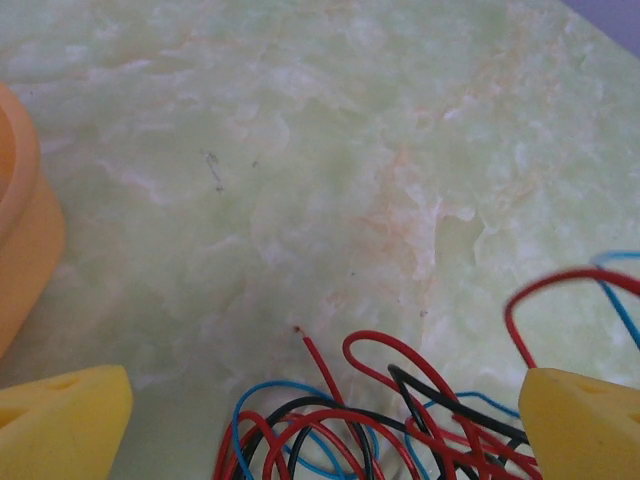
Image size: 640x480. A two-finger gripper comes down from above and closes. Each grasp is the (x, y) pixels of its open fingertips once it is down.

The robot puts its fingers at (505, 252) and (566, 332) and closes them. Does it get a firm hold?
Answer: Yes

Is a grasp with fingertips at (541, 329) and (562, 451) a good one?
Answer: No

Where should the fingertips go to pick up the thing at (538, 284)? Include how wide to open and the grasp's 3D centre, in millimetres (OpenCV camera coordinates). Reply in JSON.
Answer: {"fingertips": [[519, 271], [548, 312]], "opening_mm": 26, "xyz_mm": [117, 28, 214]}

